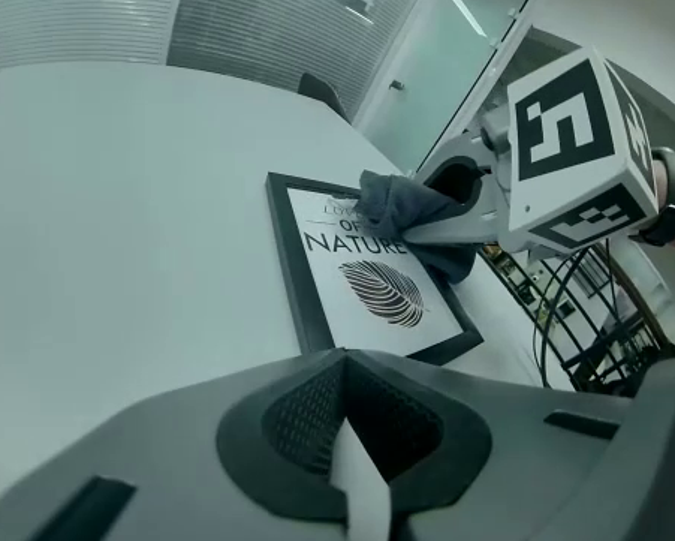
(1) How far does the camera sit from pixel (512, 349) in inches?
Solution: About 8.5 in
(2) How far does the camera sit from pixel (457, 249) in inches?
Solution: About 8.1 in
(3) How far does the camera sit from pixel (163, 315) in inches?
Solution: About 3.8 in
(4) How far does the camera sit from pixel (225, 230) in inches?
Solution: About 5.8 in
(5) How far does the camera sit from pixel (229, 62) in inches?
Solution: About 29.3 in
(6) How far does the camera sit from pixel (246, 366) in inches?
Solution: About 3.9 in
